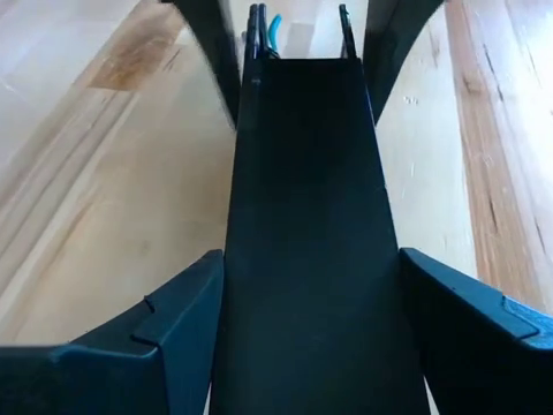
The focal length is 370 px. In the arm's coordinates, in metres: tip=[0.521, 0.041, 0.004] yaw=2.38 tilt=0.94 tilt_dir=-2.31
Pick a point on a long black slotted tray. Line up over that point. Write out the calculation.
Long black slotted tray: pixel (308, 231)
Spot straight below the gripper: (324, 270)
Offset right in the image ≈ -0.005 m
Offset up in the image ≈ 0.006 m
Image right, in the arm's axes = (cos(yaw), sin(yaw)) = (cos(2.38), sin(2.38)) = (-0.724, 0.690)
Image up, in the arm's axes = (-sin(yaw), cos(yaw)) = (-0.690, -0.724)
Move = offset right · image right + offset up · image up = -0.005 · (-0.724, 0.690) + 0.006 · (-0.690, -0.724) = (-0.001, -0.008) m
Target = tip + move = (0.521, 0.041) + (-0.001, -0.008) = (0.520, 0.033) m
Length of the move = √((-0.001)² + (-0.008)²) = 0.008 m
Lined up already (within 0.02 m)? 0.008 < 0.02, so yes
